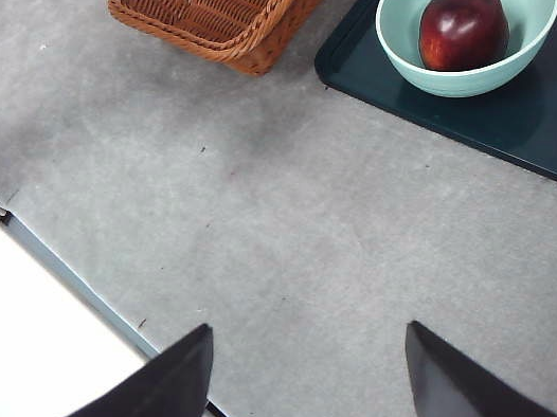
1. Tell me if the pale green bowl located at (400, 30) is on the left or right side of the fingertips as seen in the image.
A: right B: left
A
2. For alignment with the gripper, which side of the frame should the dark maroon plum be shifted toward?
A: right B: left
B
3. For the gripper to reach the pale green bowl located at (400, 30), is the correct image-space direction down or up?
A: down B: up
B
4. If the camera-carrying gripper advances 40 centimeters, do the fingertips travel past the point even with the dark maroon plum?
A: No B: Yes
B
5. Does moving the gripper forward 10 centimeters result in the fingertips stopping short of the pale green bowl located at (400, 30)?
A: No B: Yes
B
